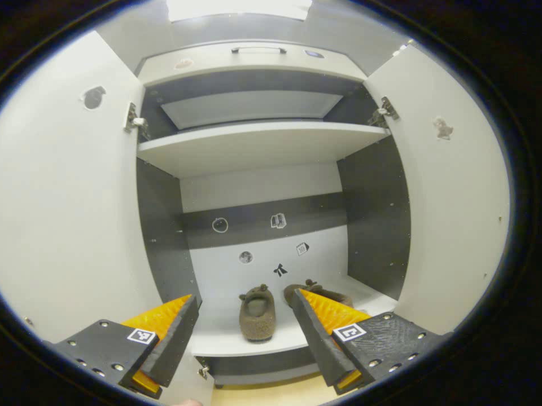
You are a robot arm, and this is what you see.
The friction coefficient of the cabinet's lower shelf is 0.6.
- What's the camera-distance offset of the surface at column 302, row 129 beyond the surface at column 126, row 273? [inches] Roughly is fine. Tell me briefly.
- Around 5 in deeper.
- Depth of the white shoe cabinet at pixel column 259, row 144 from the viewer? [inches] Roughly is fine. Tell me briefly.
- About 13 in from the camera.
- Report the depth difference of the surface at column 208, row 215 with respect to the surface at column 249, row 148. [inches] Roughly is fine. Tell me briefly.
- by 6 in
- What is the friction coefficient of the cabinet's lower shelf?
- 0.6
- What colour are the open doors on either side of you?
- The open doors are white.
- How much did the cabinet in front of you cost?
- I can't tell its price from the photo.
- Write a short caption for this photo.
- Gripper reaching into an open cabinet
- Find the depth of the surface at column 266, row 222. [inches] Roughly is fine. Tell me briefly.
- 20 in.
